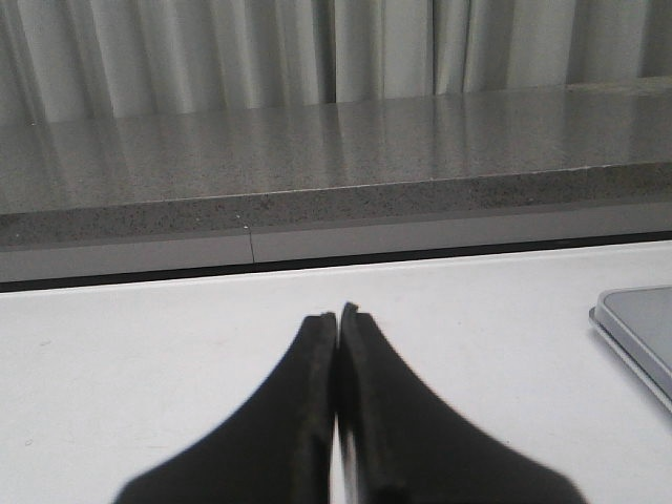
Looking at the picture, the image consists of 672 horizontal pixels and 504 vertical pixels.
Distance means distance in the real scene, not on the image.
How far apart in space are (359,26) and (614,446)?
0.967 meters

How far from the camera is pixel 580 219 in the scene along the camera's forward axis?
590 millimetres

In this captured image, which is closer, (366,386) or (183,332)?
(366,386)

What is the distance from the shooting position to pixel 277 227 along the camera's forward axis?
577 millimetres

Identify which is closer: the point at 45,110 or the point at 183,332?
the point at 183,332

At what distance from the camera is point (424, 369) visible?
0.413 metres

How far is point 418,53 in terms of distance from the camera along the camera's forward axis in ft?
3.619

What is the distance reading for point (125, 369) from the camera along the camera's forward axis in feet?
1.455

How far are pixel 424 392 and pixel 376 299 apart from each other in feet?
1.433

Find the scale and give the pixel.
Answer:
(639,328)

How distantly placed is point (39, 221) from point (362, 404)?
1.923ft

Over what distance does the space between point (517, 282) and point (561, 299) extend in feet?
0.155

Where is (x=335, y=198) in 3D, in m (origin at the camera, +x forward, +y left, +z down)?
(0.563, 0.002, -0.033)

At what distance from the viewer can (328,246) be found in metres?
0.589

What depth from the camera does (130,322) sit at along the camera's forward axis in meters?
0.513

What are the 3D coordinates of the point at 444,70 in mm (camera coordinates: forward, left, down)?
(1119, -233, -342)

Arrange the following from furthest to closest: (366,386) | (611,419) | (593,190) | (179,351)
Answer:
1. (593,190)
2. (179,351)
3. (611,419)
4. (366,386)

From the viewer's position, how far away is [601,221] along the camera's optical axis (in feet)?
1.941
